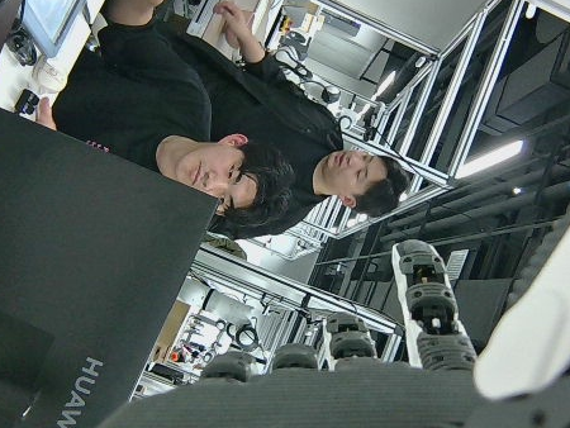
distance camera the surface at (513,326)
8.2 cm
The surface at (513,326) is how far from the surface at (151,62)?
138.9 cm
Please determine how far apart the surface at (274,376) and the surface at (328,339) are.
14.5 cm
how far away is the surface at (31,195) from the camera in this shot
66.9 cm
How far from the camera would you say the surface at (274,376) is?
9.8 cm
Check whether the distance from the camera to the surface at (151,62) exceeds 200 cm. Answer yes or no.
no
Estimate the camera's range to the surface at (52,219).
66.3 cm
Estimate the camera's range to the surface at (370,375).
9.6 cm
